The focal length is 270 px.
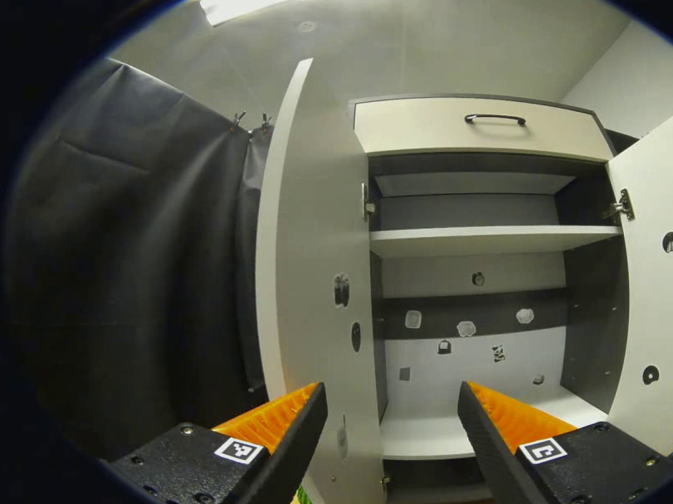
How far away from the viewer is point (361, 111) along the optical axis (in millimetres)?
437

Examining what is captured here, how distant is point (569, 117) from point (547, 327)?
569 mm

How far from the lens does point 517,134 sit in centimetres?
33.2

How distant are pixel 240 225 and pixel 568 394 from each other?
103.0 centimetres

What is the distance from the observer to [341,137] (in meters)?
0.285

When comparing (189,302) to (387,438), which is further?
(189,302)

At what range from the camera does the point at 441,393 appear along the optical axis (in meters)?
0.542

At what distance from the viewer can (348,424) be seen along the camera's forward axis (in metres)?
0.222

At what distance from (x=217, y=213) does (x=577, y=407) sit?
105.7 centimetres

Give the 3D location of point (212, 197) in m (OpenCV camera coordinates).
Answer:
(-0.356, -0.175, 0.685)

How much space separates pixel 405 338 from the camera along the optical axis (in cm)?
59.6

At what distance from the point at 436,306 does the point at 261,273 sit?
1.740 ft

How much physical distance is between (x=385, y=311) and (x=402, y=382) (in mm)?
218

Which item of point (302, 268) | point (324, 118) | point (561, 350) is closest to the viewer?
point (302, 268)

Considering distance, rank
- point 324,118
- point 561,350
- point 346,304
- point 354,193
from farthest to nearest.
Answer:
point 561,350 > point 354,193 > point 346,304 > point 324,118

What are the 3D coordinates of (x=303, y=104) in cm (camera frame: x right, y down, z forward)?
(-3.4, -13.4, 18.4)

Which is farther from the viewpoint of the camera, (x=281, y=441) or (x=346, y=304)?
(x=346, y=304)

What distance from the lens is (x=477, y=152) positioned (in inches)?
14.00

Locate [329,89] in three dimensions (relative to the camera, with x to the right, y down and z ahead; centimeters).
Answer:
(-1.9, -20.2, 24.2)

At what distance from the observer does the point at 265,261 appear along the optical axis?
0.498 ft

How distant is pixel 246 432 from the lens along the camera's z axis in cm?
8.5

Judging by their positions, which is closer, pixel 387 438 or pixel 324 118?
pixel 324 118

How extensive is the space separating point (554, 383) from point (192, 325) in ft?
3.096
